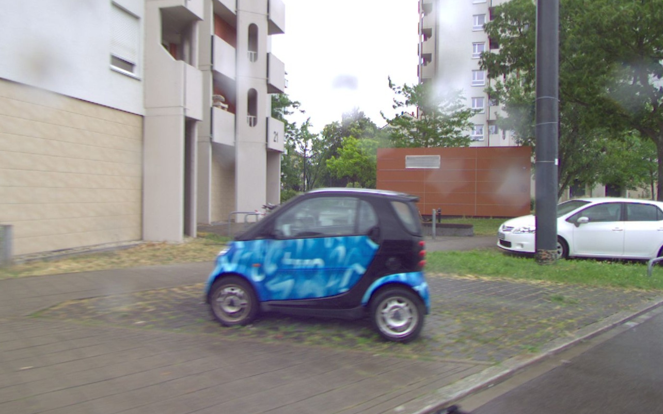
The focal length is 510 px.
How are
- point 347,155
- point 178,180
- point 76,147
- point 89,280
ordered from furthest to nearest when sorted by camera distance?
point 347,155 → point 178,180 → point 76,147 → point 89,280

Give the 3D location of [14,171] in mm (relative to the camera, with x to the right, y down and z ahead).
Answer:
(-5706, -612, 8705)

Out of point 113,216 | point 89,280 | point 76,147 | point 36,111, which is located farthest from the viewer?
point 113,216

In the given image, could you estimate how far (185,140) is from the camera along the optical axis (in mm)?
12540

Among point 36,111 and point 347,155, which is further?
point 347,155

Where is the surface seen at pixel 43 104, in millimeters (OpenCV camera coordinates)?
(-5537, -1910, 9340)

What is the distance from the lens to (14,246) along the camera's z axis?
874 centimetres

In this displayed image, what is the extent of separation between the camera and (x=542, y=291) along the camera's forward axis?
27.2 ft

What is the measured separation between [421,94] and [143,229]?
22.0 meters

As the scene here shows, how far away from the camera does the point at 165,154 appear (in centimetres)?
1252

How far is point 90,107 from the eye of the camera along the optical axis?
34.8 feet

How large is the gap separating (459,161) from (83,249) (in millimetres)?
20330

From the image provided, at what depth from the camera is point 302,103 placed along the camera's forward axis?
3503 cm

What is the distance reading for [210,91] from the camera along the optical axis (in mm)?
19028

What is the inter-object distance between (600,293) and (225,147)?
16396 mm

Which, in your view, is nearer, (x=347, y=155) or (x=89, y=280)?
(x=89, y=280)

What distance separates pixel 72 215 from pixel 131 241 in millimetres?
2067

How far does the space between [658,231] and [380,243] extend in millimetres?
9458

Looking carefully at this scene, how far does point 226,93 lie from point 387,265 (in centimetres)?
1794

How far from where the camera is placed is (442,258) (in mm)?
10696

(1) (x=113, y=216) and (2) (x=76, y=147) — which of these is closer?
(2) (x=76, y=147)

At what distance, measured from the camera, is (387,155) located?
1080 inches

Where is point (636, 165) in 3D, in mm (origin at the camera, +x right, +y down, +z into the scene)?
(18387, -2423, 33159)
